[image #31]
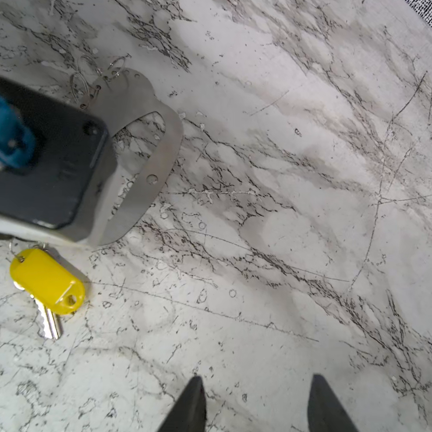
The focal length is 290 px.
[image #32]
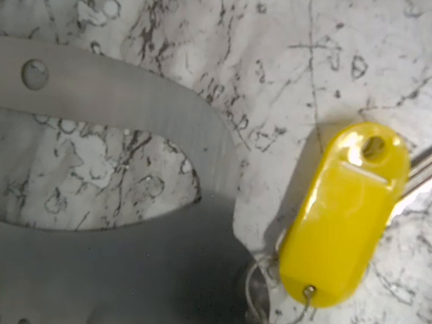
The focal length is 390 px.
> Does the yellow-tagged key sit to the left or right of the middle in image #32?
right
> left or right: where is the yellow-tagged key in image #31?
left
